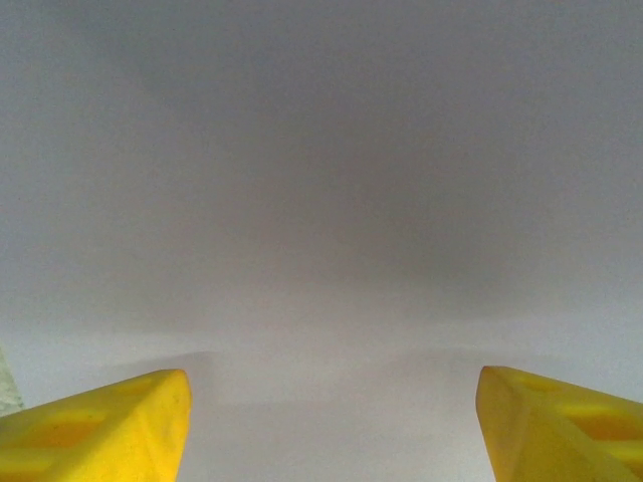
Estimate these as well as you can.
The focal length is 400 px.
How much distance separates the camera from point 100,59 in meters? approximately 0.081 m
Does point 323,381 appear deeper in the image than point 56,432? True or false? true
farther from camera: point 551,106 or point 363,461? point 363,461
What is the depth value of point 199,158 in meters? approximately 0.089 m
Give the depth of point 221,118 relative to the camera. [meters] approximately 0.086 m
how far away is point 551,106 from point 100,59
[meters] approximately 0.097 m
